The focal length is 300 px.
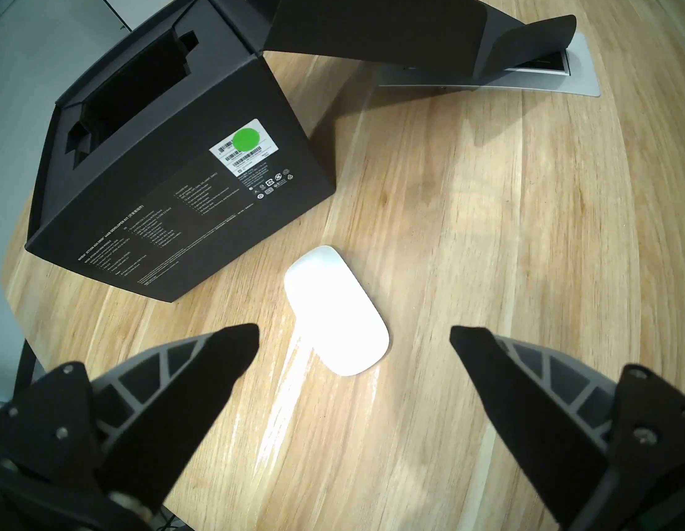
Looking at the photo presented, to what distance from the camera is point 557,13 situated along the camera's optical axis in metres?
0.30

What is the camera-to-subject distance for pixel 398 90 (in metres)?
0.32

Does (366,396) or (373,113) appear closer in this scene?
(366,396)

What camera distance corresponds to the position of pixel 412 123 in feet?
0.98

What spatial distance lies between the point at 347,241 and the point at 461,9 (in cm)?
20.7

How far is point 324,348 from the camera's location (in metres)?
0.25

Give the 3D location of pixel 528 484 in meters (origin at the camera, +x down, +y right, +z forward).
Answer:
(0.152, 0.125, 0.177)

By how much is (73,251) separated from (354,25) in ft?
0.82

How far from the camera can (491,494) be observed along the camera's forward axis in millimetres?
182

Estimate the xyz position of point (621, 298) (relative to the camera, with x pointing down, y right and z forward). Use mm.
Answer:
(27, 210, 194)

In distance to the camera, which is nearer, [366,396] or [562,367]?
[562,367]

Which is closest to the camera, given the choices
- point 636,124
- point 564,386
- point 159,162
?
point 564,386

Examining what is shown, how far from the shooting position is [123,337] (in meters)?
0.32

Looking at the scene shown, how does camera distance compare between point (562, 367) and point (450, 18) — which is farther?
point (450, 18)

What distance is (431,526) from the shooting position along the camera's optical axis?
0.19 metres

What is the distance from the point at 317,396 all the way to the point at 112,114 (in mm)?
341

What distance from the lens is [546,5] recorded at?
309 mm

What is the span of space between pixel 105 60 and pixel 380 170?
1.049 feet

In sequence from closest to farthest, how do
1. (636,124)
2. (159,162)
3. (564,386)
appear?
1. (564,386)
2. (159,162)
3. (636,124)

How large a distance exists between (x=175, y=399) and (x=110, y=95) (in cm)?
33.7

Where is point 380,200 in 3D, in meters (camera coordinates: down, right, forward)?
(-0.061, 0.036, 0.281)

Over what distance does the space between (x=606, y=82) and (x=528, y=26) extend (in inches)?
4.83

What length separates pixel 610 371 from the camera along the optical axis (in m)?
0.18
